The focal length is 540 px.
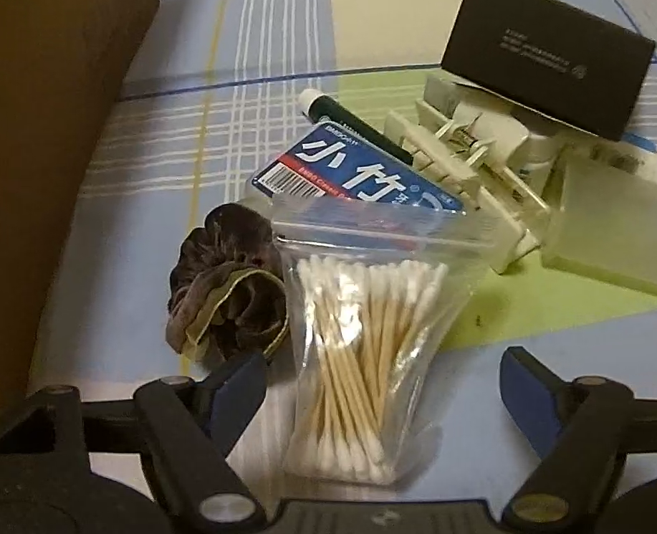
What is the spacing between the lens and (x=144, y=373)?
20.4 centimetres

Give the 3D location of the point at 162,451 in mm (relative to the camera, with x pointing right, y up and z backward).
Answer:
(-26, -28, -76)

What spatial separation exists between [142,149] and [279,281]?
14.0cm

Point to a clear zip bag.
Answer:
[371,341]

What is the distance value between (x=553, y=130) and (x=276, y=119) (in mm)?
143

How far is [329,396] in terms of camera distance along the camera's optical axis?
16.7 cm

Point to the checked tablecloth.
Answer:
[640, 341]

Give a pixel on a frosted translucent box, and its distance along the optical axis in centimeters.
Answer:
(625,226), 20.8 centimeters

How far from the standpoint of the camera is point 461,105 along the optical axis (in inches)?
8.39

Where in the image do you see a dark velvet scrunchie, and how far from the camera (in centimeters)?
[228,294], 17.2 centimeters

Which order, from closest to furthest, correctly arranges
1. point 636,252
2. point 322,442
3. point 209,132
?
point 322,442
point 636,252
point 209,132

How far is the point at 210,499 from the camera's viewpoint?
0.214 feet

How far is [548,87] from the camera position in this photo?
18.3 cm

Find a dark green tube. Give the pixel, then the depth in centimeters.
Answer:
(353, 122), 24.6 centimeters

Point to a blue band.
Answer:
(654,158)

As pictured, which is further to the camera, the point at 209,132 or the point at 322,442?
the point at 209,132

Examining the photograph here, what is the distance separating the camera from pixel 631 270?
207 mm

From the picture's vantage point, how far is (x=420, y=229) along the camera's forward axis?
175mm

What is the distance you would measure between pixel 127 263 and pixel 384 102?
0.514 ft

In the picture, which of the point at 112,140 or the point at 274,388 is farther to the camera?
the point at 112,140

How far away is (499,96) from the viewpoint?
20.6cm

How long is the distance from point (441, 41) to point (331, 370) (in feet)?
0.751

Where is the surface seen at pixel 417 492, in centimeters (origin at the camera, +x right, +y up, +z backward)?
(3.0, -8.0, -17.5)
